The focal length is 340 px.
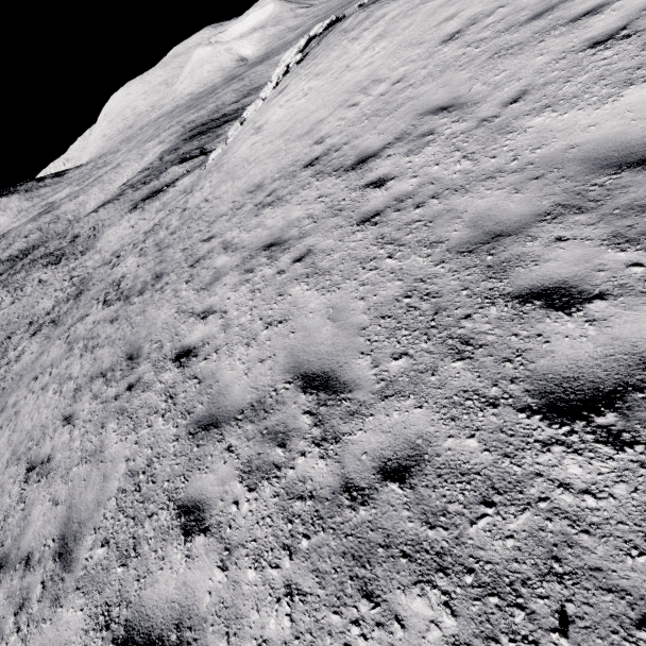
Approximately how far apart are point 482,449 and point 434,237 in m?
2.81

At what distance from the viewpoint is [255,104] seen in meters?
20.5

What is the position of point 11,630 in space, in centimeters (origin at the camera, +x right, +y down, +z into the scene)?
(-373, 368, 399)

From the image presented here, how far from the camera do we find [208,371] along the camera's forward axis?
17.5 feet

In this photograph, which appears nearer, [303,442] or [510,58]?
[303,442]

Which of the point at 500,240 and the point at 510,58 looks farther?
the point at 510,58

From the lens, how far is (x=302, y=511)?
291 cm

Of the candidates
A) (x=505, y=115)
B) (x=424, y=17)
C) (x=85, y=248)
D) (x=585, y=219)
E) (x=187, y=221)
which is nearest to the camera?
(x=585, y=219)

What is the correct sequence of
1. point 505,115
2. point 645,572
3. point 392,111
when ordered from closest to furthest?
point 645,572 → point 505,115 → point 392,111

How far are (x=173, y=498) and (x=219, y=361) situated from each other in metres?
2.04

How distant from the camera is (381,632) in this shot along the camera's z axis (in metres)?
2.09

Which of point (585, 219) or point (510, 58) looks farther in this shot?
point (510, 58)

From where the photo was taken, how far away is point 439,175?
532 cm

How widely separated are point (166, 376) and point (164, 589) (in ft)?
11.5

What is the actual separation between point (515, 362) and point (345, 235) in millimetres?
3587

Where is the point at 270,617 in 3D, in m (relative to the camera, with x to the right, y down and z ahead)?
(-0.39, 2.19, 2.49)

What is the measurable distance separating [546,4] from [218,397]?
9175 millimetres

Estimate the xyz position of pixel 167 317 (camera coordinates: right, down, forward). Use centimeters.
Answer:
(-370, -13, 804)

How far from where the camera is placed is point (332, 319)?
4385 millimetres

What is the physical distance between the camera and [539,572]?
1914mm

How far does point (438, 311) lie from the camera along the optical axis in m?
3.55

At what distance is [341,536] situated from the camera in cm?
260

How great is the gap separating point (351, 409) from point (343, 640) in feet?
5.47
